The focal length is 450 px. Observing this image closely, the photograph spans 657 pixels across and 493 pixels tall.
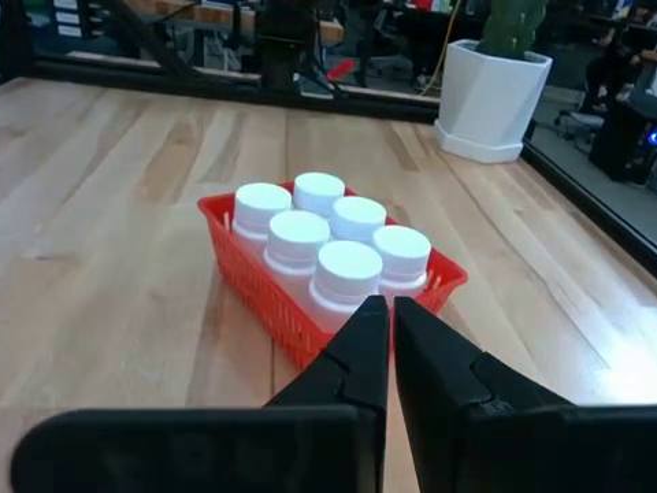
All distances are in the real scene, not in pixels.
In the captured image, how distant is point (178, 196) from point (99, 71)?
36.8cm

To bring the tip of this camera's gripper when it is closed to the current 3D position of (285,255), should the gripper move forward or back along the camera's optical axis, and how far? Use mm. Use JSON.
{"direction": "forward", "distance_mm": 152}

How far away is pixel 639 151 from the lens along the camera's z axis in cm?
296.1

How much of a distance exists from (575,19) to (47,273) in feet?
15.290

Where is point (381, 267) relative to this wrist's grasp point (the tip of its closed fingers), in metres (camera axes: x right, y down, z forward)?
(0.011, -0.007, 0.130)

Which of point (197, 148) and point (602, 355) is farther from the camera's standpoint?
point (197, 148)

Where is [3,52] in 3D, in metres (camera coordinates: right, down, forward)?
(-0.436, -0.261, 0.623)

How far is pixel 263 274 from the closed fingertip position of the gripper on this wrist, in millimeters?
157

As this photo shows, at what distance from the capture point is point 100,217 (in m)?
0.376

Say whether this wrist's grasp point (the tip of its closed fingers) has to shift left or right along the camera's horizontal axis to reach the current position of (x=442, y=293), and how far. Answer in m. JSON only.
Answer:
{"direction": "right", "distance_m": 0.049}

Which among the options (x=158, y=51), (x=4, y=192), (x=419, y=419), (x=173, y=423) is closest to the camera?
(x=173, y=423)

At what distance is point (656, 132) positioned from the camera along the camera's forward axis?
289.1 cm

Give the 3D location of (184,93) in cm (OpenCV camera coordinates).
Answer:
(-21.4, -22.7, 67.5)

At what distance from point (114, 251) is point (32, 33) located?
0.487m

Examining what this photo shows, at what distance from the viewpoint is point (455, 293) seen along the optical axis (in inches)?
13.69

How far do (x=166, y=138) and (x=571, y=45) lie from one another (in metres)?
4.432

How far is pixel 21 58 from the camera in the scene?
2.078 ft

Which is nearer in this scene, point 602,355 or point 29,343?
point 29,343

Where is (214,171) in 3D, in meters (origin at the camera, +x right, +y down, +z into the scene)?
(-0.119, -0.078, 0.475)

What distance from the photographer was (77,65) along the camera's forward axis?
66.7cm

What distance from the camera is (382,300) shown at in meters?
0.103

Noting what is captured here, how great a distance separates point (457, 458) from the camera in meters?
0.063

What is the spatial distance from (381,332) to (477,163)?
0.570 m

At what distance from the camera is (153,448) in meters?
0.034

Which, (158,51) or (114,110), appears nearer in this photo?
(114,110)

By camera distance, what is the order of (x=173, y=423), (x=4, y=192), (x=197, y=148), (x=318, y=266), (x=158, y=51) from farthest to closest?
(x=158, y=51) → (x=197, y=148) → (x=4, y=192) → (x=318, y=266) → (x=173, y=423)

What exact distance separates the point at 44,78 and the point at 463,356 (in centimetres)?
76.1
